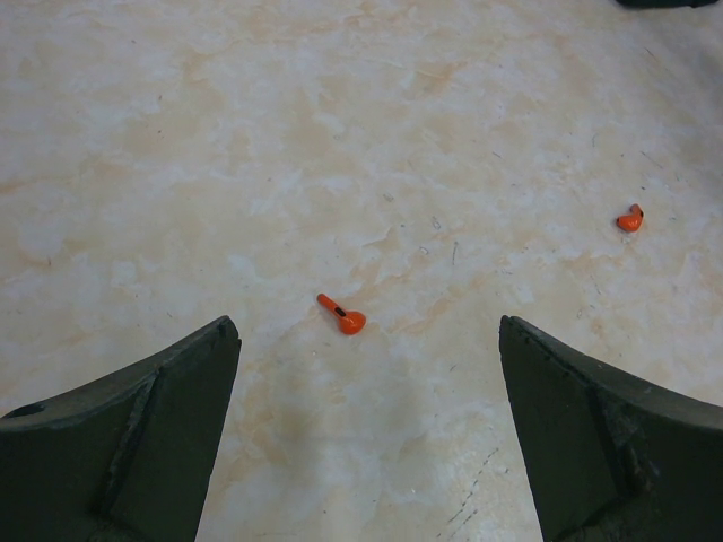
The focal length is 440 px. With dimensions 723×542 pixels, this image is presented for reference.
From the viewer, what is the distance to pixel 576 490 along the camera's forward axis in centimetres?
9.4

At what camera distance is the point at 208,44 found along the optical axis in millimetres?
346

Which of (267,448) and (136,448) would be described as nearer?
(136,448)

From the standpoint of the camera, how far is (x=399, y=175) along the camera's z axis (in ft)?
1.064

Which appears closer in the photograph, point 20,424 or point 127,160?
point 20,424

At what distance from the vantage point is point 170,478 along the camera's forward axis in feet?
0.320

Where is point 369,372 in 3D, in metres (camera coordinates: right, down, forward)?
(0.002, 0.058, 0.256)

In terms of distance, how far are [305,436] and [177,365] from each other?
0.148 m

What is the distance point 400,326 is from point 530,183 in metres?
0.167

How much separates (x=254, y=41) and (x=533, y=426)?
0.359m

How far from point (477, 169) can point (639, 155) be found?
0.541 feet

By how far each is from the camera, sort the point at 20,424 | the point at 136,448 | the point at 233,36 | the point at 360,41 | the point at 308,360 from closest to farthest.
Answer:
the point at 20,424
the point at 136,448
the point at 308,360
the point at 233,36
the point at 360,41

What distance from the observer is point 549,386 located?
0.108 m

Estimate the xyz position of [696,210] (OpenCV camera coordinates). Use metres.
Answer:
(0.279, -0.052, 0.370)

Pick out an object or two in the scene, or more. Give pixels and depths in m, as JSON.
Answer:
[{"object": "red earbud", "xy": [342, 315], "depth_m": 0.255}]

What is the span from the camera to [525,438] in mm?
124

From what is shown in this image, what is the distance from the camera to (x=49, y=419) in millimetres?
67

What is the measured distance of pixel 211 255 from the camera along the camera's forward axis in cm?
26.9
